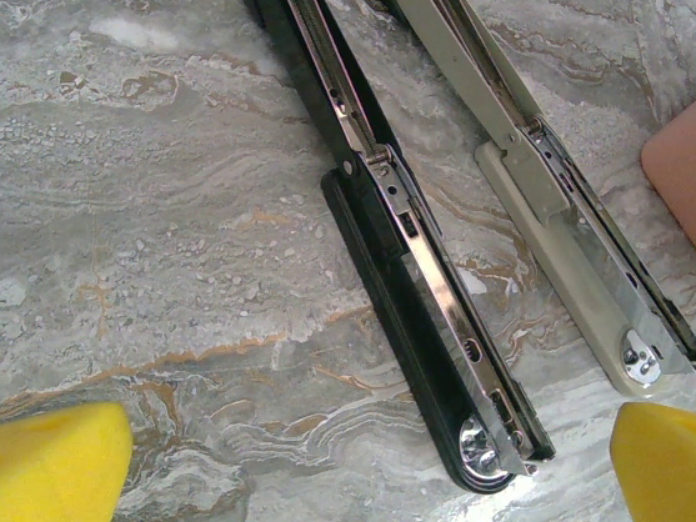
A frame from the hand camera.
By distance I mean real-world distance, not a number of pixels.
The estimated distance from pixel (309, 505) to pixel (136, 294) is 10.2 cm.
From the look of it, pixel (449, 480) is 20.6 cm from the camera.
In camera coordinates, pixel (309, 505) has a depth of 18.7 cm.
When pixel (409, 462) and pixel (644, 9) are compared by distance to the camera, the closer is pixel (409, 462).
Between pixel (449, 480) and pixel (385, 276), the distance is 9.0 cm.
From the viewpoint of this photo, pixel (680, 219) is 28.1 cm away.
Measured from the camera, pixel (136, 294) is 18.3 cm away.
